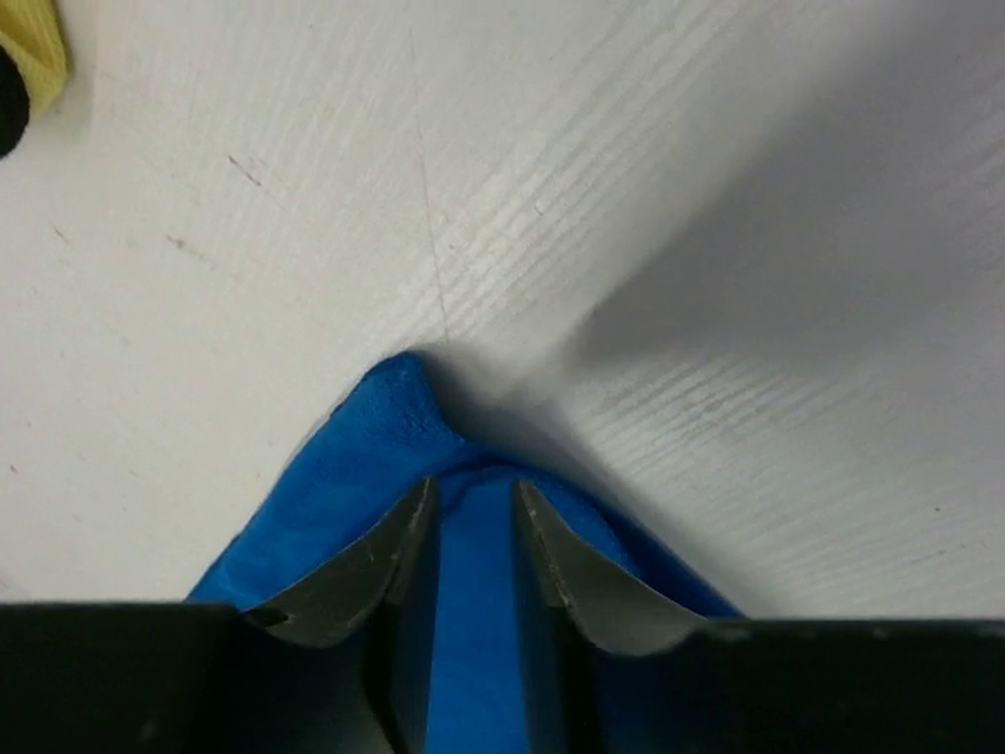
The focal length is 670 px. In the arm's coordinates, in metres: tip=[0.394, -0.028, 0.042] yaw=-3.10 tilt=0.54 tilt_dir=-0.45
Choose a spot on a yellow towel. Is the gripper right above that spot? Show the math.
Yellow towel: at (48, 59)
Where the gripper would land: (532, 418)
Error right in the image ≈ -0.131 m
Error up in the image ≈ 0.078 m
Image right, in the arm's axes = (cos(yaw), sin(yaw)) = (cos(-3.10), sin(-3.10)) = (-0.999, -0.042)
Image up, in the arm's axes = (-sin(yaw), cos(yaw)) = (0.042, -0.999)
Move = error right * image right + error up * image up = -0.131 * (-0.999, -0.042) + 0.078 * (0.042, -0.999) = (0.134, -0.072) m
Goal = tip + move = (0.394, -0.028) + (0.134, -0.072) = (0.528, -0.100) m
Distance to move = sqrt(0.134^2 + (-0.072)^2) = 0.152 m
Lined up (within 0.02 m)? 0.152 >= 0.02, so no
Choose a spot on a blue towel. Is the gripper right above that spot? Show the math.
Blue towel: at (385, 439)
Where the gripper would land: (532, 418)
Error right in the image ≈ -0.045 m
Error up in the image ≈ -0.019 m
Image right, in the arm's axes = (cos(yaw), sin(yaw)) = (cos(-3.10), sin(-3.10)) = (-0.999, -0.042)
Image up, in the arm's axes = (-sin(yaw), cos(yaw)) = (0.042, -0.999)
Move = error right * image right + error up * image up = -0.045 * (-0.999, -0.042) + (-0.019) * (0.042, -0.999) = (0.044, 0.021) m
Goal = tip + move = (0.394, -0.028) + (0.044, 0.021) = (0.438, -0.007) m
Distance to move = sqrt(0.044^2 + 0.021^2) = 0.049 m
Lined up (within 0.02 m)? 0.049 >= 0.02, so no
